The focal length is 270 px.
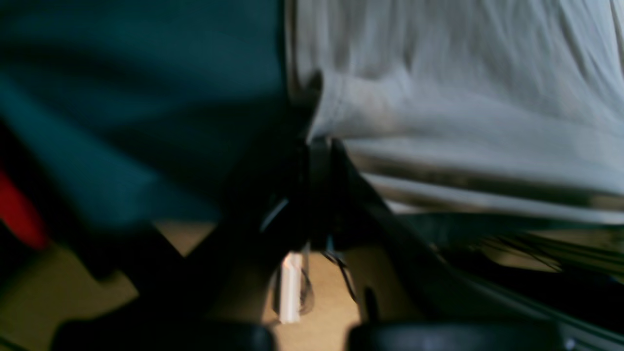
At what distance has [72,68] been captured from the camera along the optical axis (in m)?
0.11

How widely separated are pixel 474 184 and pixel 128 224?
0.18 m

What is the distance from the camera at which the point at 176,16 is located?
0.386 ft

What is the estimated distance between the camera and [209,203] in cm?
12.8

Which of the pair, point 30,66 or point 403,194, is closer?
point 30,66

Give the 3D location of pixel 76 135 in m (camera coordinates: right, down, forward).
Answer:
(-0.099, -0.018, 0.108)

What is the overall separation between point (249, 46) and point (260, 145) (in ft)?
0.16

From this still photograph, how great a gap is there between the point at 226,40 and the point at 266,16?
24 millimetres

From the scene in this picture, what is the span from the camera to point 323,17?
0.441 feet

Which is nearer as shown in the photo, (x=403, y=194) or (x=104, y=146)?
(x=104, y=146)

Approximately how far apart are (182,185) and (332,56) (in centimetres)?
9.7

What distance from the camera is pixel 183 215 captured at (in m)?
0.12

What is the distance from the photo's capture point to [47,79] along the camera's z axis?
0.338 feet

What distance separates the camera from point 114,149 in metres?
0.11

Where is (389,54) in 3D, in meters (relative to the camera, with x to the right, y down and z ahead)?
(0.040, -0.070, 0.148)

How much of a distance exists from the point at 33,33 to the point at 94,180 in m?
0.06

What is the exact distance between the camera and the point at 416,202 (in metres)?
0.15

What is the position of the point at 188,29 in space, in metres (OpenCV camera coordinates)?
(-0.059, -0.068, 0.120)

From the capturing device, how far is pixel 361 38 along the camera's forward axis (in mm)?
142
